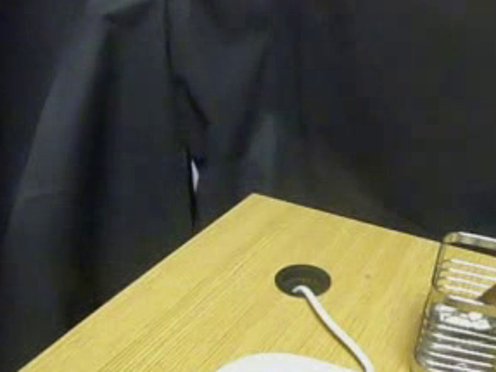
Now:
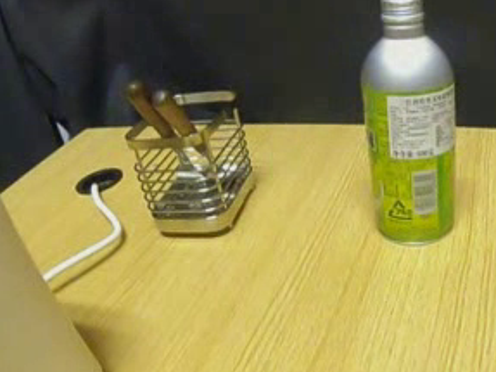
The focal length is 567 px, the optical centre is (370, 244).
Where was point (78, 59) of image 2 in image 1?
[238, 100]
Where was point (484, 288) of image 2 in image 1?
out of view
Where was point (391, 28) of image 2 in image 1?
out of view
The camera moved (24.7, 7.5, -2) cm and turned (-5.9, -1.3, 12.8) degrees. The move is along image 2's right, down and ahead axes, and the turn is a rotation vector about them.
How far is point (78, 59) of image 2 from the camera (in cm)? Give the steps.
Same point in image 1: (238, 100)
Lens distortion: too large to triangulate
Depth ≈ 83.1 cm
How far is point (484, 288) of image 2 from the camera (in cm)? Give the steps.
Same point in image 1: out of view, so can't triangulate
Depth ≈ 38.6 cm
